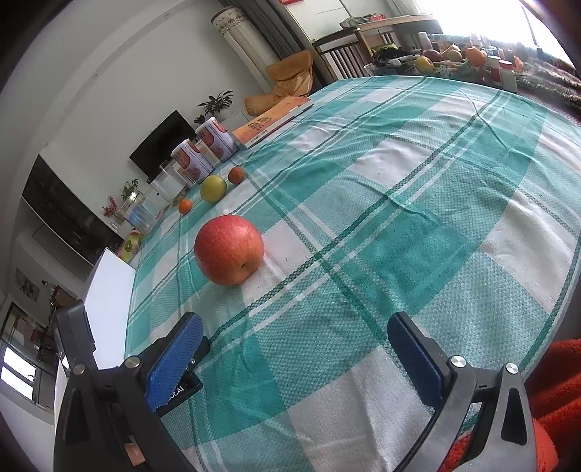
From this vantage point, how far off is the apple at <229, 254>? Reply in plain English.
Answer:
Looking through the camera, the apple at <229, 254> is about 184 millimeters away.
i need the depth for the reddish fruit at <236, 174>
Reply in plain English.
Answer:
Seen from the camera, the reddish fruit at <236, 174> lies at a depth of 378 millimeters.
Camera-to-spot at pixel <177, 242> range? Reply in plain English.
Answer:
The z-distance from the camera to the spot at pixel <177, 242> is 388 millimeters.
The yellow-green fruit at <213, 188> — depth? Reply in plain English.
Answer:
From where the picture was taken, the yellow-green fruit at <213, 188> is about 367 millimeters away.
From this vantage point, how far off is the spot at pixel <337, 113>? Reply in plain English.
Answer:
From the lens, the spot at pixel <337, 113> is about 370 millimeters away.
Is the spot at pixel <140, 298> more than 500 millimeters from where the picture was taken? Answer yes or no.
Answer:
No.
